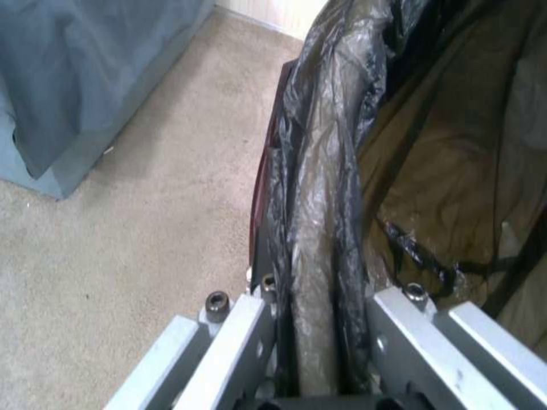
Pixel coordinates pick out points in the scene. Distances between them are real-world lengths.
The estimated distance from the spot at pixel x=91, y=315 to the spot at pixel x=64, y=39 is 280mm.
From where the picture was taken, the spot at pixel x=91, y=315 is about 407mm away.
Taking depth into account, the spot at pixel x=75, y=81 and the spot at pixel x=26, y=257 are 227mm apart.
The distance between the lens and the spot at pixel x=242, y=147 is 638mm.
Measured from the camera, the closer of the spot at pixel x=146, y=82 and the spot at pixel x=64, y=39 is the spot at pixel x=64, y=39.
